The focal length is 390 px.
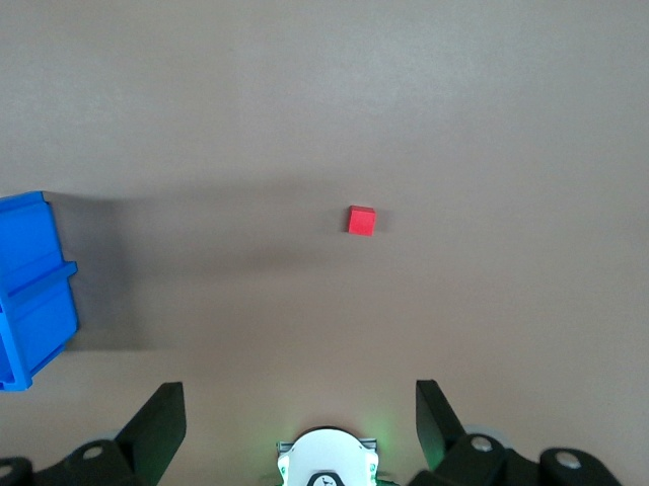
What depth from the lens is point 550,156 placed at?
22.52 inches

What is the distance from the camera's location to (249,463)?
2.480 feet

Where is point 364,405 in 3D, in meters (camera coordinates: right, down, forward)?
(0.069, 0.293, 0.710)

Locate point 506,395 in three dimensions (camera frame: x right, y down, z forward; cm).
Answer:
(32.4, 27.2, 70.2)

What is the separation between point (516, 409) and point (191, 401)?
59.5cm

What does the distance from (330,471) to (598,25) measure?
2.520ft

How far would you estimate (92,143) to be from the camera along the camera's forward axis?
57.2 cm

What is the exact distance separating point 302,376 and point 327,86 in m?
0.48

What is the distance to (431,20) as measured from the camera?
0.52 meters

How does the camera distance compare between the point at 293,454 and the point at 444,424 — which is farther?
the point at 293,454

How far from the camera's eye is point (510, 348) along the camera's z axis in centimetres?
67.3

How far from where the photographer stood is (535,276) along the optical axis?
631 millimetres

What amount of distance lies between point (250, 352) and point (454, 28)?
587 millimetres

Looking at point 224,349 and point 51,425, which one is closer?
point 224,349

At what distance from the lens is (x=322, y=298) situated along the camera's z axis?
64.6 cm

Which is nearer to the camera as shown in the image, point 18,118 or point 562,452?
point 562,452

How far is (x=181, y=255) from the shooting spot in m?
0.62

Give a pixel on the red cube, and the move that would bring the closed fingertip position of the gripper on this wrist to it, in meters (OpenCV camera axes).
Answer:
(361, 220), offset (0.061, -0.095, 0.407)
